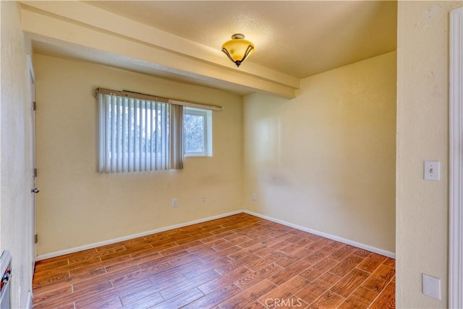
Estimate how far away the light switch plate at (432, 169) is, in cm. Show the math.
Edge pixels: (431, 161), (431, 180)
Actual size ≈ 12.2 cm
Size in pixels = 180 - 161 = 19 px
Focal length ≈ 220 px
Depth = focal length · actual size / size in pixels = 220 · 12.2 / 19 = 141.3 cm
